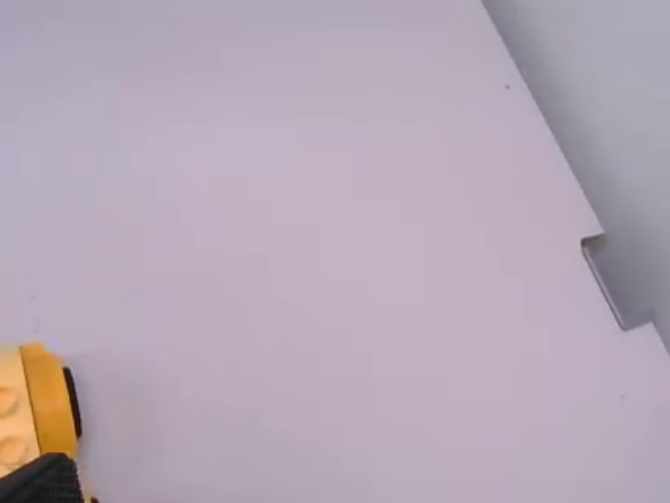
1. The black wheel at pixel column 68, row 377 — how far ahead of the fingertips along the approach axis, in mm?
109 millimetres
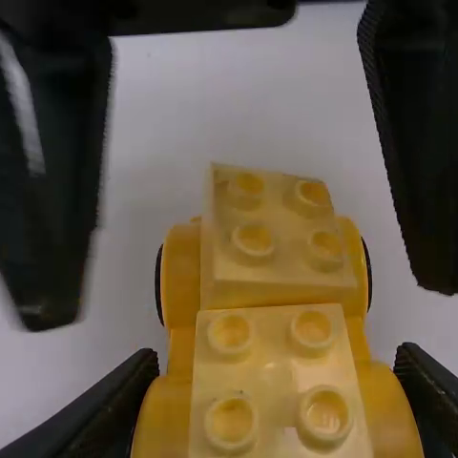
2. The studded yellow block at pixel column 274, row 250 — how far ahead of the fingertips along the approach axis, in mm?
6 millimetres
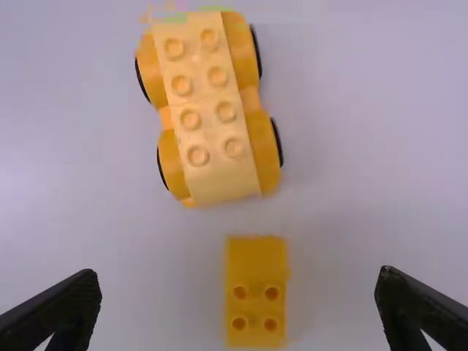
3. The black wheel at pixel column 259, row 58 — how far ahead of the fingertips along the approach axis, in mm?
86 millimetres
